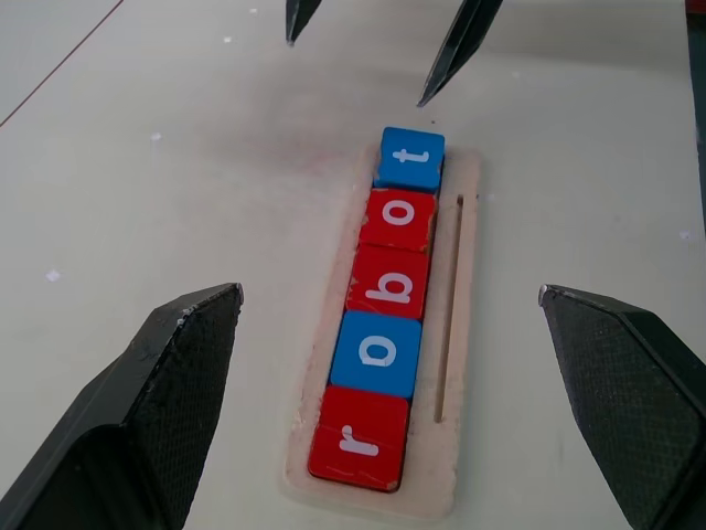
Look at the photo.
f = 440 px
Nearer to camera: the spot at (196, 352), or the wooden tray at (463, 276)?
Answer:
the spot at (196, 352)
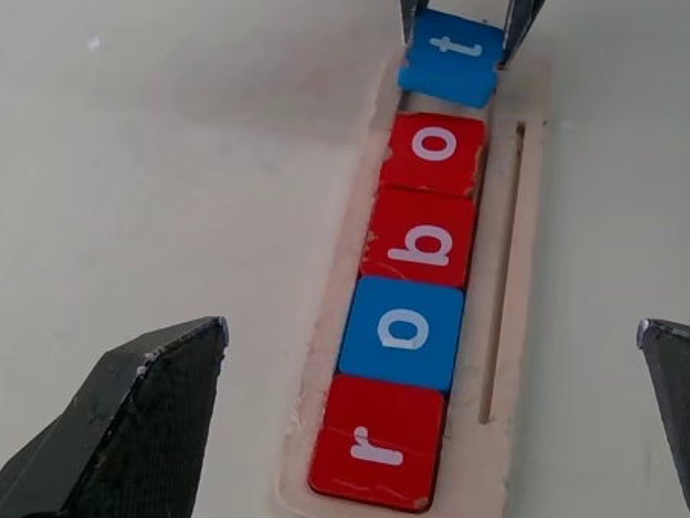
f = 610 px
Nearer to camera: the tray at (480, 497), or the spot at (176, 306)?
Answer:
the tray at (480, 497)
